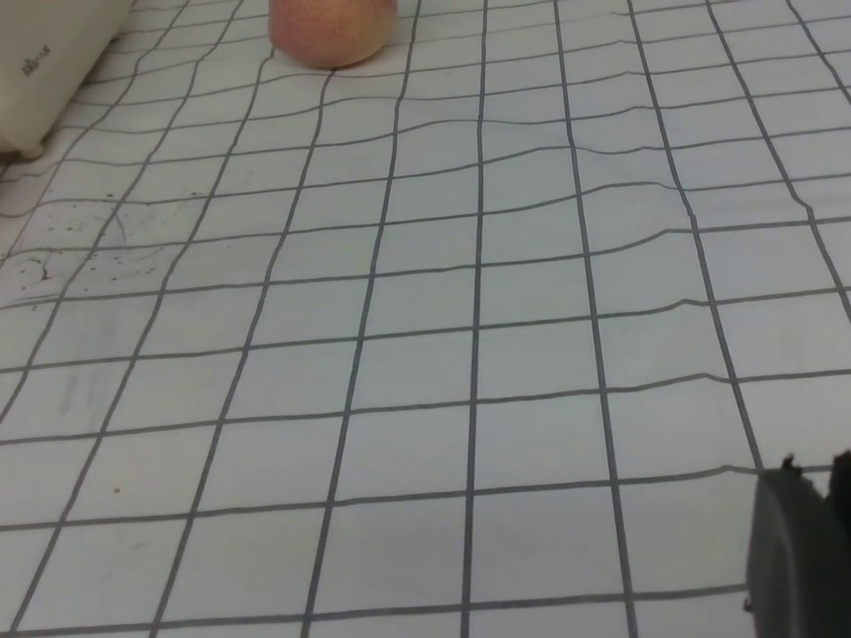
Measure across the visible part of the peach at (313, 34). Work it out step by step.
Actual span: about 7.3 cm
Endpoints: (269, 34), (391, 34)
Span in pixels = 391 - 269 = 122 px
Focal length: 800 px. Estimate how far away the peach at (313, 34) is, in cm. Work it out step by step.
Depth = focal length * actual span / span in pixels = 800 * 7.3 / 122 = 47.9 cm
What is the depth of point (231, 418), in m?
0.31
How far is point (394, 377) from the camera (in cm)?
31.3
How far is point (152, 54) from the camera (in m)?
0.57
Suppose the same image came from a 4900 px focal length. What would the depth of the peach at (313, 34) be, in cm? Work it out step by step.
Depth = focal length * actual span / span in pixels = 4900 * 7.3 / 122 = 293.2 cm
